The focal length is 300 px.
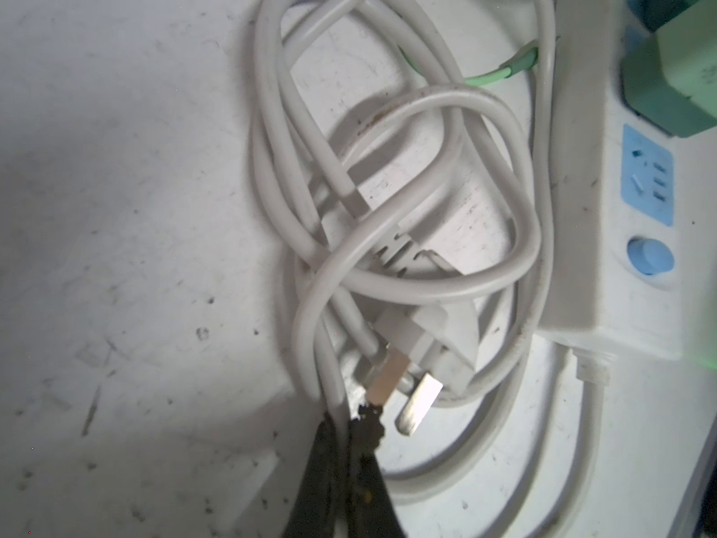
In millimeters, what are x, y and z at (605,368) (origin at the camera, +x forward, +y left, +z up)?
(150, -115, -44)

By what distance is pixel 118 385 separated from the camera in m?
0.078

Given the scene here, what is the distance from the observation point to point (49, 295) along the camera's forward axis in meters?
0.074

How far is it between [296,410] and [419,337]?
45mm

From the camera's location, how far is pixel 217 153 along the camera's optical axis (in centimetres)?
9.3

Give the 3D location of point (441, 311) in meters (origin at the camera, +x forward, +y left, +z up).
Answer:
(0.089, -0.023, -0.011)

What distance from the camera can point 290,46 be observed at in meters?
0.103

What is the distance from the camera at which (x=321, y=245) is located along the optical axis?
9.2cm

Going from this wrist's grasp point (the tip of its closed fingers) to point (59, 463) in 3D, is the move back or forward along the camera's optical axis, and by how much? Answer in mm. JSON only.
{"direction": "back", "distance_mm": 22}

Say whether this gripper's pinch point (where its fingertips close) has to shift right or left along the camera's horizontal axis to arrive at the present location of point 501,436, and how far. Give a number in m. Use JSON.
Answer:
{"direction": "right", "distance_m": 0.064}

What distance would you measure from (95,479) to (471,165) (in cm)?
16.0

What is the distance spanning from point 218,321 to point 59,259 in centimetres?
4.4

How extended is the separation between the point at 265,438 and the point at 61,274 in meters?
0.071

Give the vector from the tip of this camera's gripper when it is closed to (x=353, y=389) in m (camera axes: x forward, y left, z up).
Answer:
(0.009, -0.005, 0.011)

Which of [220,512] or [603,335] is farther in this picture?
[603,335]

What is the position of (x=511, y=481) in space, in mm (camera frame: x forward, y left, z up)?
(126, -60, -79)

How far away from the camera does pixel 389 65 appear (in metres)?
0.122

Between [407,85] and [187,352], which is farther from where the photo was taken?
[407,85]

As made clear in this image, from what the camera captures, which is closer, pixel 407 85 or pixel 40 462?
pixel 40 462

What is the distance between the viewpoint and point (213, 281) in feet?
0.295

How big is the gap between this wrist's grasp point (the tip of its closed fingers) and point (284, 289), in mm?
46

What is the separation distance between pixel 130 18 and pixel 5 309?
86mm

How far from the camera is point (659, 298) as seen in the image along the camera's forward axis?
129 millimetres

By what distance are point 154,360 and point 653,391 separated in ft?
0.736

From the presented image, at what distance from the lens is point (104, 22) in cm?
8.5
